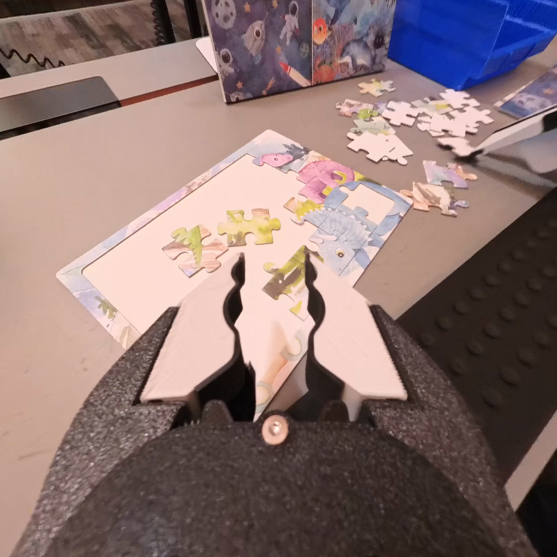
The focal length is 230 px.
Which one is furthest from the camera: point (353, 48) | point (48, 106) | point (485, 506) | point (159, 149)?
point (353, 48)

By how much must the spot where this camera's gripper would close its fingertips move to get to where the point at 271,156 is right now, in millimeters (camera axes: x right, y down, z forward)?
(-8, -141, 145)

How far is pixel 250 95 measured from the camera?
0.358 meters

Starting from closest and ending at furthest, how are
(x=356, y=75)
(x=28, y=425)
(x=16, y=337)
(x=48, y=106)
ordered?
(x=28, y=425) < (x=16, y=337) < (x=48, y=106) < (x=356, y=75)

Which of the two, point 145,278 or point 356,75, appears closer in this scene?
point 145,278

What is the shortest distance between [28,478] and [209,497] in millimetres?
192

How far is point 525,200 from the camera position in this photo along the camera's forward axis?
272 mm

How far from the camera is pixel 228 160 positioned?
0.958 feet

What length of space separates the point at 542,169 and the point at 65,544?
421 mm

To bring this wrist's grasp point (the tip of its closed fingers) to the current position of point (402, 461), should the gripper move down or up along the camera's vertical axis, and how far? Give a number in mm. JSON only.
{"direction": "down", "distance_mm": 51}

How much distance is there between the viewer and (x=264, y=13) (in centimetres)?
30.9

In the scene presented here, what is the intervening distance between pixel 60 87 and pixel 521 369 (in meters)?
0.653

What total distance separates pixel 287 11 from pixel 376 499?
1.601 feet

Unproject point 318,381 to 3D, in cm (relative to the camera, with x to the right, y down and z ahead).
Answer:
(1.3, 3.2, 7.4)

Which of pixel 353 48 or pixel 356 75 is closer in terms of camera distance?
pixel 353 48

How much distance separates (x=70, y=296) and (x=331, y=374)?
236mm

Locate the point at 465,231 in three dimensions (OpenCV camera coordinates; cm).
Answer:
(19.8, -5.0, 24.7)

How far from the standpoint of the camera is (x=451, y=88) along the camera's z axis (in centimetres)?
39.6

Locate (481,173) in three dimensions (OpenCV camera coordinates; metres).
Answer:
(0.254, -0.131, 0.293)

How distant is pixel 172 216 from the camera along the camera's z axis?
24.7 cm

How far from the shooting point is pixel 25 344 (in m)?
0.181

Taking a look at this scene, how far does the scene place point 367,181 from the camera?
0.281 meters

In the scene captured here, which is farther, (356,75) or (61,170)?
(356,75)

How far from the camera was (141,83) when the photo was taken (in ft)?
1.237

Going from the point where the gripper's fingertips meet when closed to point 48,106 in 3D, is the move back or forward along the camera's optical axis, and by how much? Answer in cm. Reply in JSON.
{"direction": "forward", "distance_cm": 18.5}

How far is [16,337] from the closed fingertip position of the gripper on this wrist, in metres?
0.216

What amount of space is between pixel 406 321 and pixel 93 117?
470 millimetres
